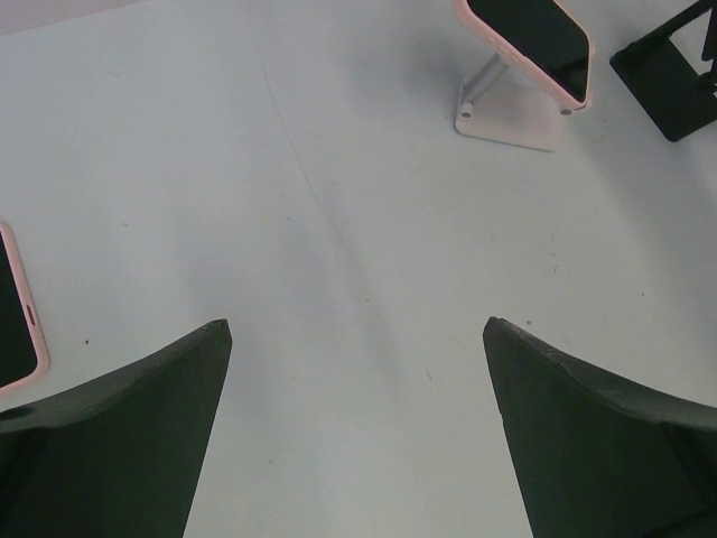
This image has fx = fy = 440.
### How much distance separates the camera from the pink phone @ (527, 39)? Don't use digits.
three hundred twenty-seven millimetres

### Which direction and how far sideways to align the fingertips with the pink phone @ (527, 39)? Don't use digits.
right one hundred twenty-seven millimetres

